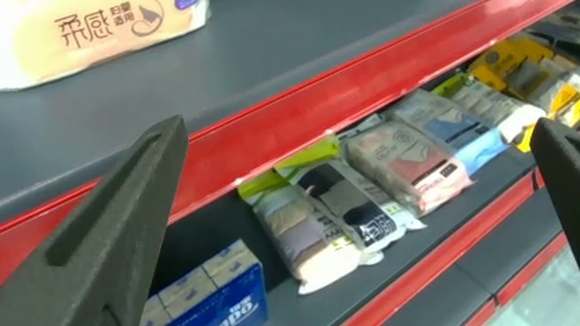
- What's the z-distance of the spot at (294,100) from the camera? Tell me briefly.
- 27.7 cm or so.
- Tell me the distance between the camera and the spot at (196,29). Tell me briefly.
- It's about 32.7 cm away.
- Estimate depth: the spot at (136,252). Tell me briefly.
- Somewhere near 10.1 cm.
- distance from camera to the spot at (35,213)? Tell me briefly.
- Its depth is about 23.3 cm.
- How far into the scene is the spot at (53,129), counting from the camera? Tell me briefly.
- I'd say 25.9 cm.
- How far is the spot at (116,123) from where the picture was taken? Tell me briefly.
- Its depth is about 25.7 cm.
- What is the Euclidean distance between the spot at (116,123) and the spot at (68,26)? Tell me briefly.
- They're about 7.2 cm apart.
- Determine whether the spot at (68,26) is located at a distance greater than 13 cm from the camera.
- yes
